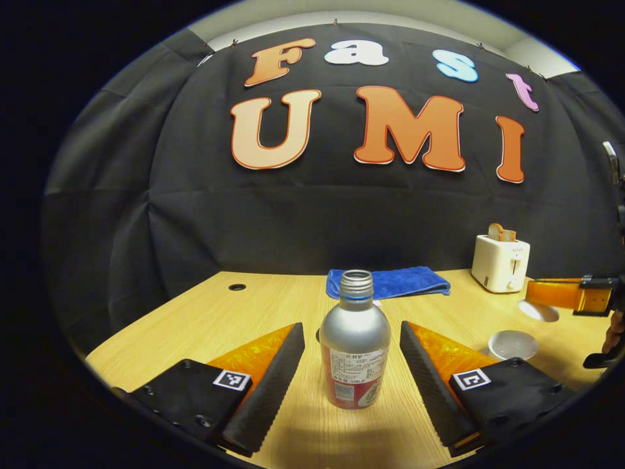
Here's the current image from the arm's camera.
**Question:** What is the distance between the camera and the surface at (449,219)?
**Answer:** Roughly 56.3 cm

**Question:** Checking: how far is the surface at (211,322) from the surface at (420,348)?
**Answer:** Roughly 39.8 cm

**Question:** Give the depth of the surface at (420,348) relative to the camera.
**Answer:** Roughly 9.7 cm

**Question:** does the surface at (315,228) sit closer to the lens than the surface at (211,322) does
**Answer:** No

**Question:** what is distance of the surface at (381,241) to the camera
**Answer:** Roughly 59.9 cm

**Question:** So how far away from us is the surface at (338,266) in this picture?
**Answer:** Roughly 63.2 cm

